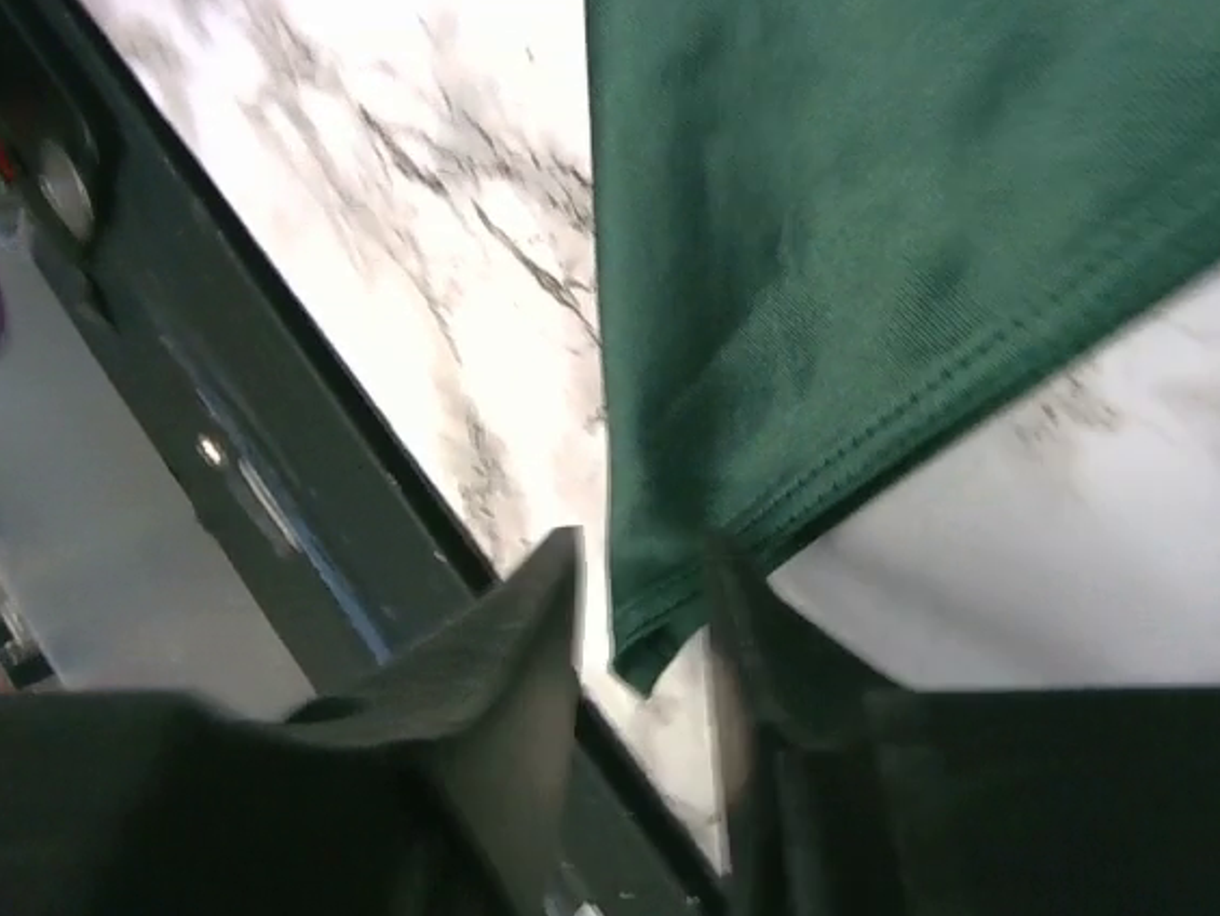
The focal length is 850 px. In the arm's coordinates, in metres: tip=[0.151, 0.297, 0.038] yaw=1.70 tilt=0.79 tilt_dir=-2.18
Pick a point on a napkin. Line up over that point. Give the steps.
Napkin: at (886, 176)
Going straight down, the gripper lands at: (677, 525)
Offset right in the picture ≈ 0.033 m
Offset up in the picture ≈ 0.063 m
Picture right, in the arm's axes = (cos(yaw), sin(yaw)) = (cos(1.70), sin(1.70)) = (-0.129, 0.992)
Picture up, in the arm's axes = (-sin(yaw), cos(yaw)) = (-0.992, -0.129)
Move = offset right × picture right + offset up × picture up = 0.033 × (-0.129, 0.992) + 0.063 × (-0.992, -0.129) = (-0.067, 0.025) m
Goal = tip + move = (0.151, 0.297) + (-0.067, 0.025) = (0.084, 0.322) m
Length of the move = √((-0.067)² + 0.025²) = 0.072 m
Already lined up (within 0.02 m)? 0.072 ≥ 0.02, so no
